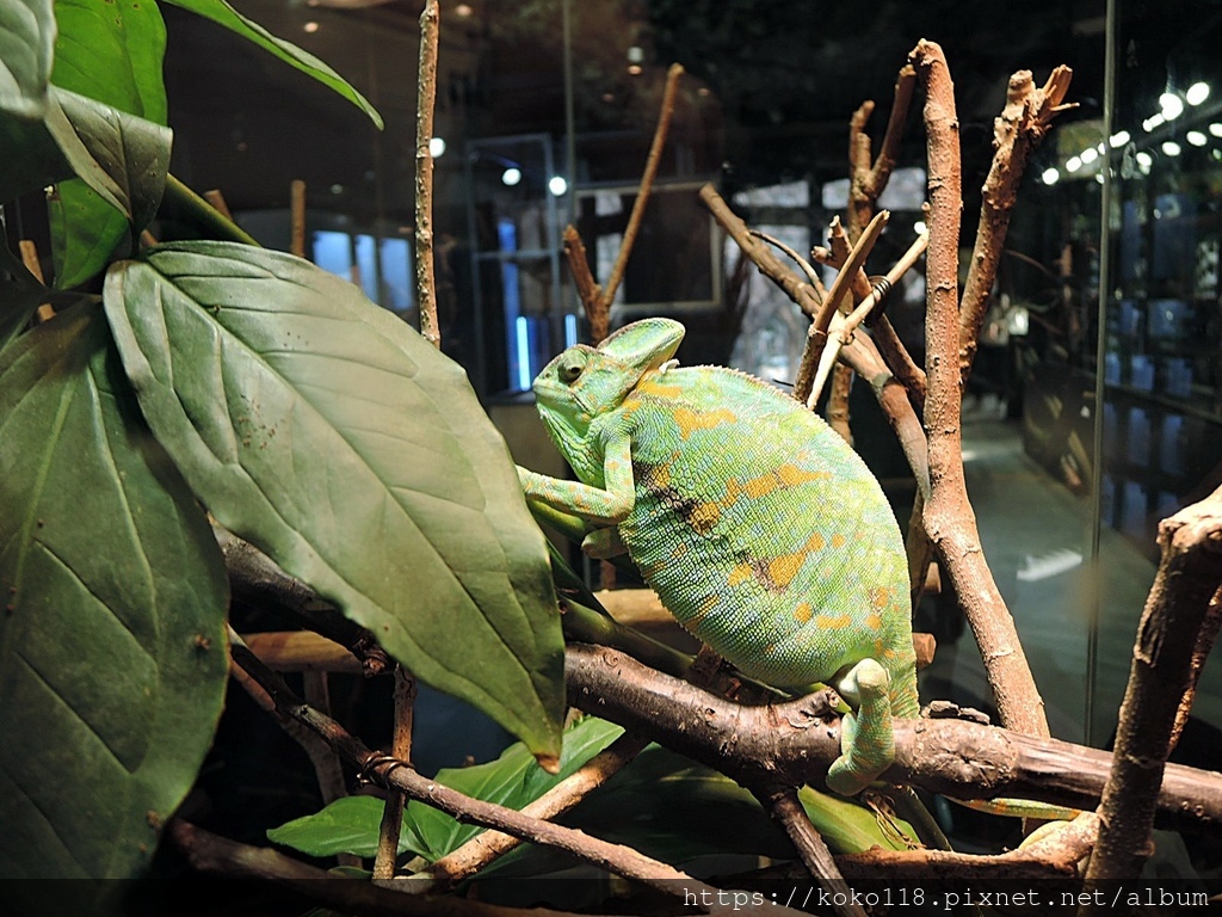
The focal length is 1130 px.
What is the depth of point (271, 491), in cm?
20.5
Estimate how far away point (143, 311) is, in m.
0.22
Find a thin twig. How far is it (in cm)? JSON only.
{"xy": [949, 417], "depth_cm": 32.5}
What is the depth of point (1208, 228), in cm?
43.1
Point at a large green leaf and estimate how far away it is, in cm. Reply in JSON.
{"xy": [350, 466], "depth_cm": 20.8}
